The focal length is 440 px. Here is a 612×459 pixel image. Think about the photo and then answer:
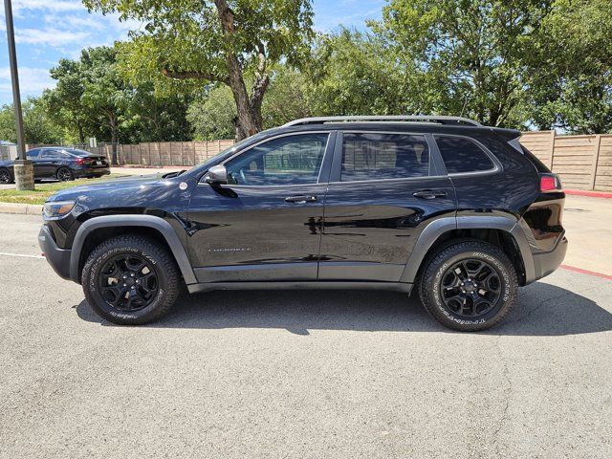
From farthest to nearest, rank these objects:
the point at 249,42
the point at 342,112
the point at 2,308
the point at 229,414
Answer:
1. the point at 342,112
2. the point at 249,42
3. the point at 2,308
4. the point at 229,414

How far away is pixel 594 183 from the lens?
16.1 metres

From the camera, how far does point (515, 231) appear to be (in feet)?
12.4

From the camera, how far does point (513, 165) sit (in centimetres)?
388

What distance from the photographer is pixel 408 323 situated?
13.3 ft

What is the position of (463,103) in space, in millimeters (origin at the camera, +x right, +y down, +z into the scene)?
(7762, -6205, 21875)

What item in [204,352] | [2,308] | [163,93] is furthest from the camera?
[163,93]

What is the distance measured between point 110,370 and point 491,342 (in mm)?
2986

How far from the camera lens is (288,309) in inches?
173

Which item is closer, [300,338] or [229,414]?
[229,414]

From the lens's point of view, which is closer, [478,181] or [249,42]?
[478,181]

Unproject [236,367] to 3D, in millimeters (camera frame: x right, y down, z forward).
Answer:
(-503, 1002, 3215)

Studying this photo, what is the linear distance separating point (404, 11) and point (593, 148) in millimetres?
10353

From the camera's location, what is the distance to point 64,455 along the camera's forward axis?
7.52ft

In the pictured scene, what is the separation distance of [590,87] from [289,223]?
21.3 meters

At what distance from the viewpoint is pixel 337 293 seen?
4875mm

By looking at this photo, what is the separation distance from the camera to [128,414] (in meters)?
2.65

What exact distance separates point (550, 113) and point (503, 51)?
3663 mm

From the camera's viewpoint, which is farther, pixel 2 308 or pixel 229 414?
pixel 2 308

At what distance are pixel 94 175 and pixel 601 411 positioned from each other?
18.6m

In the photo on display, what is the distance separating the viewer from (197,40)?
40.4 ft

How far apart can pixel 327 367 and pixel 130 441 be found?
138cm

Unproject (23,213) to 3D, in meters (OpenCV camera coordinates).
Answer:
(-6.74, -0.38, 10.58)
